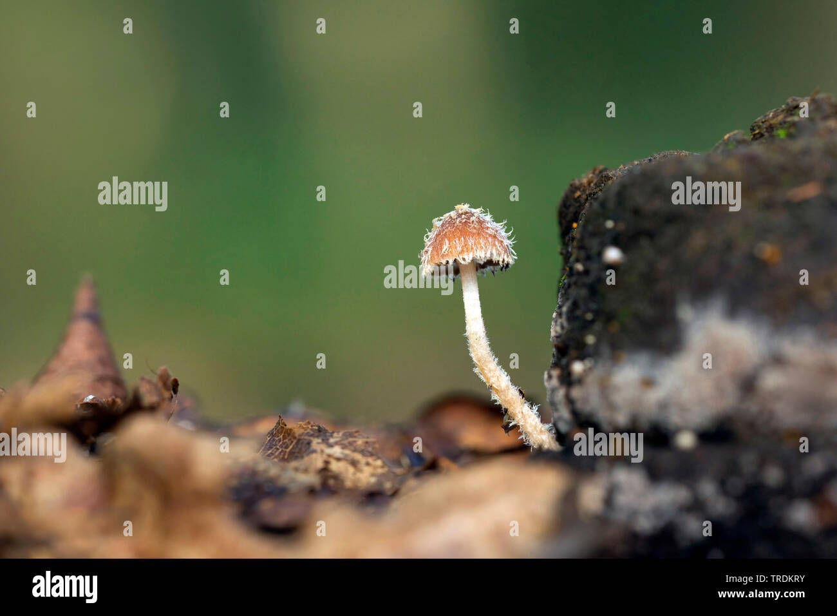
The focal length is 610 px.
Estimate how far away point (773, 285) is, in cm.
3.7
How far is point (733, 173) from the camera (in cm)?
4.0
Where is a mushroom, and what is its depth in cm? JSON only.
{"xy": [465, 259], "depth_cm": 6.7}
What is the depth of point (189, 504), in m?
0.035
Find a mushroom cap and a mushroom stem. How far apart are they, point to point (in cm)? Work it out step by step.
Mushroom cap: pixel (466, 242), depth ≈ 6.7 cm
Mushroom stem: pixel (498, 373), depth ≈ 6.8 cm
Gap across the image ≈ 1.5 cm
Depth gap = 6.8 - 6.7 = 0.1 cm
Straight-line distance = sqrt(gap across the image^2 + depth gap^2) = sqrt(1.5^2 + 0.1^2) = 1.5 cm
